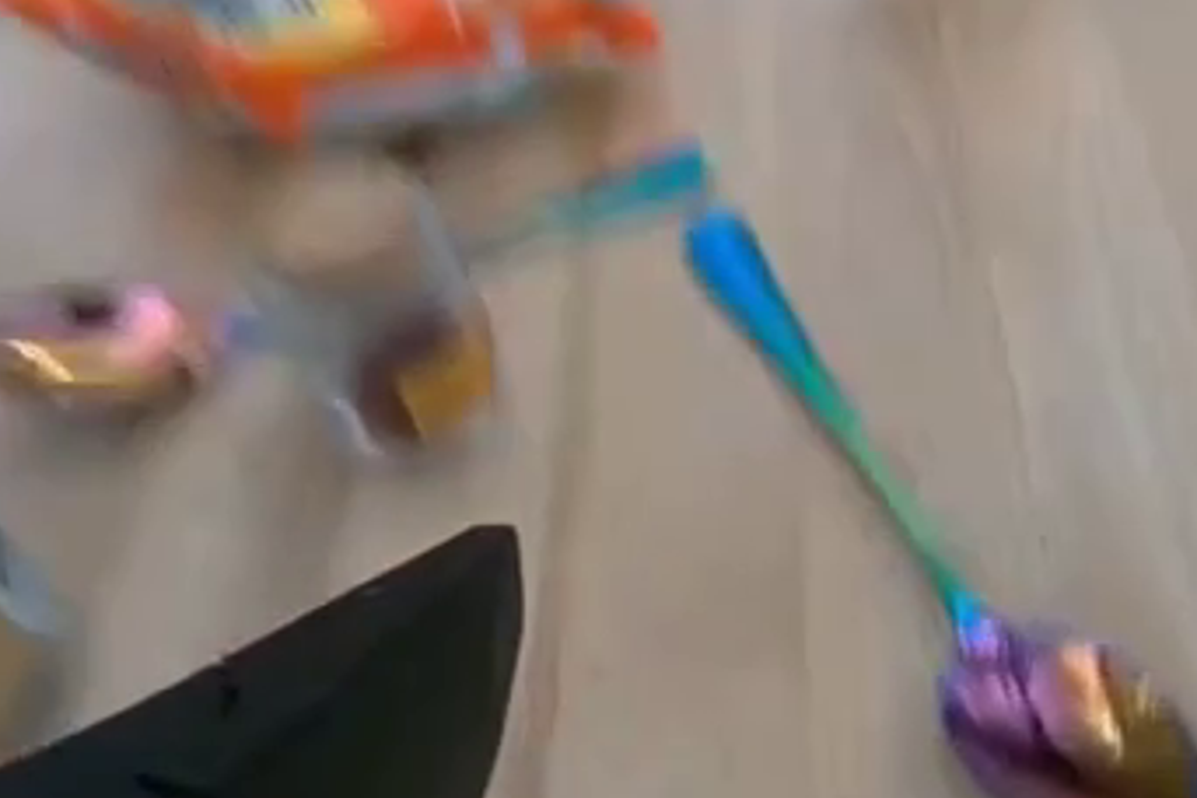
Which side edge of the image, left or right, would the orange snack bag located at (334, 12) reach if pushed sideways along the longest route out? Format: JSON
=> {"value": "right"}
With pixel columns counted from the left edge, is the orange snack bag located at (334, 12)'s column minus the centre column positive or negative? Format: JSON
=> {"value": "negative"}
